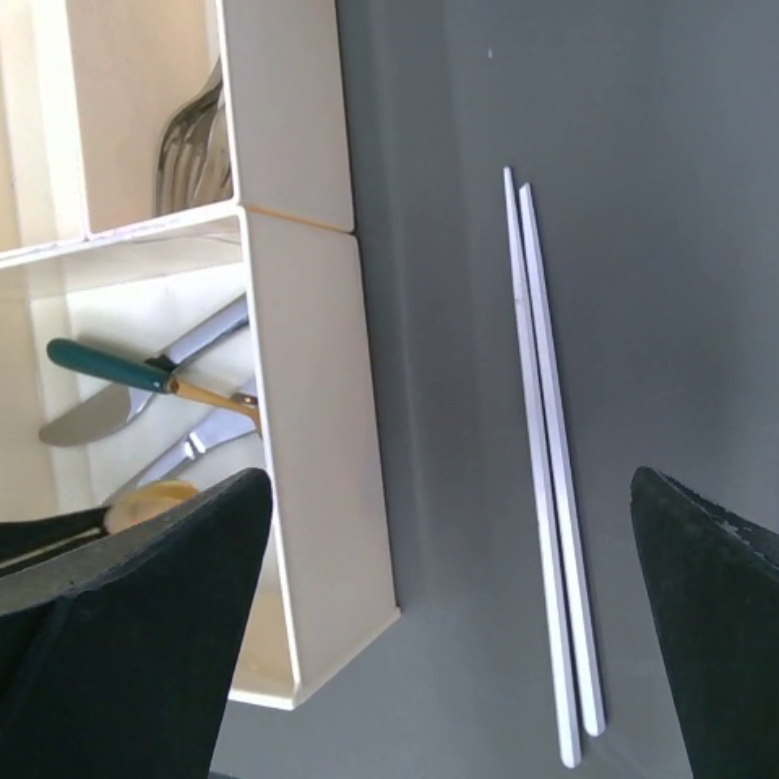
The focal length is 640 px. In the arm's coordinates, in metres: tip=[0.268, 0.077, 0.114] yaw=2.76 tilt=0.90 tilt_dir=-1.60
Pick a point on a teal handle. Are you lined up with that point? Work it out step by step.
Teal handle: pixel (81, 357)
Spot straight below the gripper: (560, 438)
Error right in the picture ≈ -0.239 m
Error up in the picture ≈ 0.030 m
Picture right, in the arm's axes = (cos(yaw), sin(yaw)) = (cos(2.76), sin(2.76)) = (-0.928, 0.372)
Picture up, in the arm's axes = (-sin(yaw), cos(yaw)) = (-0.372, -0.928)
Move = error right · picture right + error up · picture up = -0.239 · (-0.928, 0.372) + 0.030 · (-0.372, -0.928) = (0.211, -0.117) m
Target = tip + move = (0.268, 0.077) + (0.211, -0.117) = (0.479, -0.040) m
Distance to move = √(0.211² + (-0.117)²) = 0.241 m
Lined up (within 0.02 m)? 0.241 ≥ 0.02, so no
